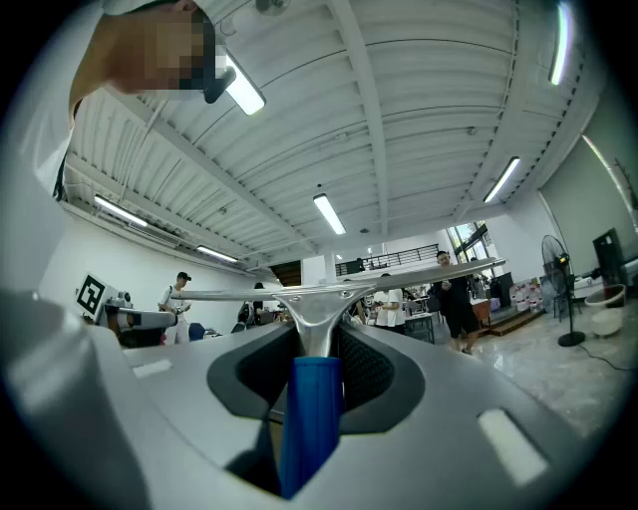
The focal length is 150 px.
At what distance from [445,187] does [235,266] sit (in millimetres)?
6197

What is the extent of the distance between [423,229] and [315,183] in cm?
297.4

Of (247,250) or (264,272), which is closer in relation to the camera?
(247,250)

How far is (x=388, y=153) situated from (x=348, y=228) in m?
1.984

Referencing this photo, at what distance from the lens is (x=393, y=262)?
6.598m

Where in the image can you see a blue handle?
(310,412)

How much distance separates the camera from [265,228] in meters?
3.265

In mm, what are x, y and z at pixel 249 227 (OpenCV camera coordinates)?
(-1540, -500, 3148)

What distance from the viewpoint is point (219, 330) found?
4.175 metres

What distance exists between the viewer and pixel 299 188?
2219 mm

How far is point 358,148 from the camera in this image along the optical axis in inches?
63.66

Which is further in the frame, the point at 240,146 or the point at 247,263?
the point at 247,263

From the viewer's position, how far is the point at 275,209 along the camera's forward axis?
8.723ft

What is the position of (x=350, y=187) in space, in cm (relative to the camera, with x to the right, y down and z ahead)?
(49.0, -98.9, 226.4)

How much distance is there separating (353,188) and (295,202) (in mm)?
996

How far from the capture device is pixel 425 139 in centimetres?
141.3

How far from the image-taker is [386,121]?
125.7 centimetres

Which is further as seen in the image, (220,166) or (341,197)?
(341,197)
